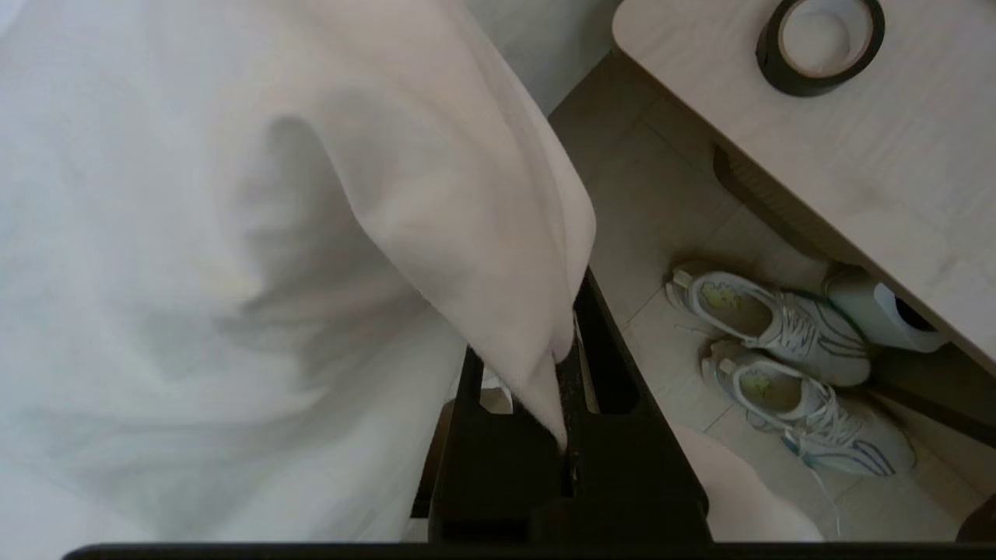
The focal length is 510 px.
- Okay, and how long is the shoe at pixel (783, 323)? Roughly is fine.
- 35 centimetres
